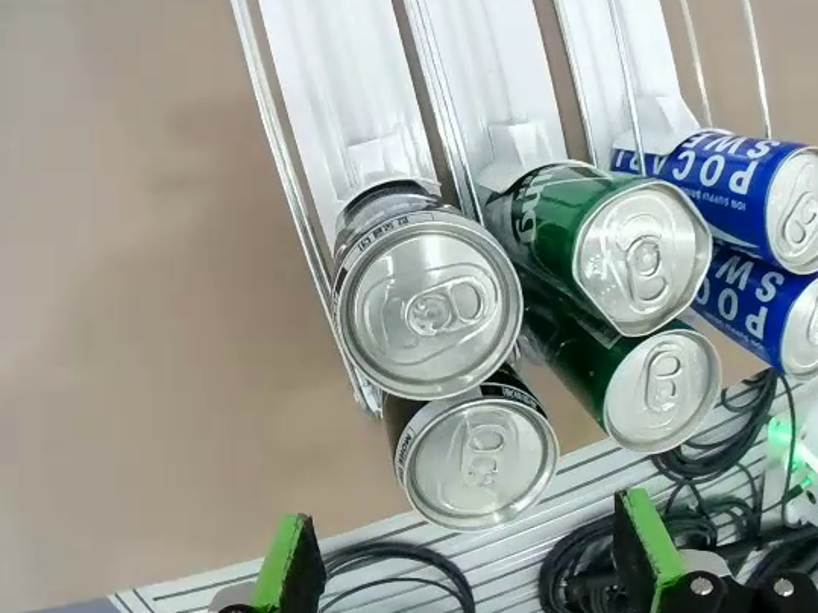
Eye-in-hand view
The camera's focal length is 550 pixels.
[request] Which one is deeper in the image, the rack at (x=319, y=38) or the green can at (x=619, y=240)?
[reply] The rack is more distant.
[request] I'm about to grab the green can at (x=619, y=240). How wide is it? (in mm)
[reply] Just about 44mm.
